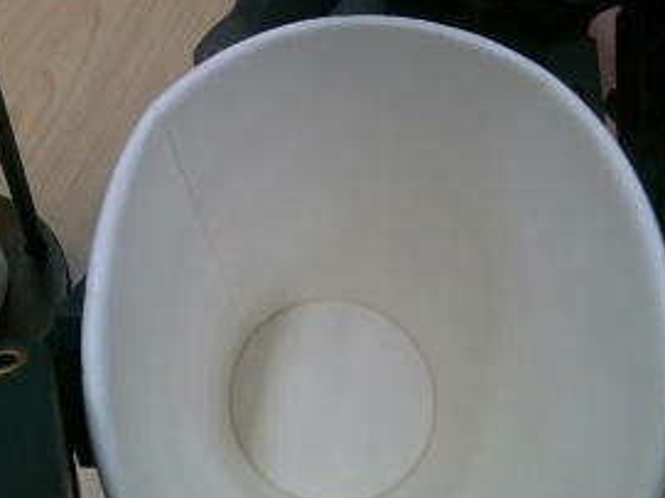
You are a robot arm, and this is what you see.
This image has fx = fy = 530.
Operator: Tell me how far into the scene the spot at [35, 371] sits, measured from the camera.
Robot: roughly 0.063 m
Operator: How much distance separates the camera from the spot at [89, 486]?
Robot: roughly 0.173 m
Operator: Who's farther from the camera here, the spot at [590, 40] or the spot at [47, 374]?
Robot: the spot at [590, 40]
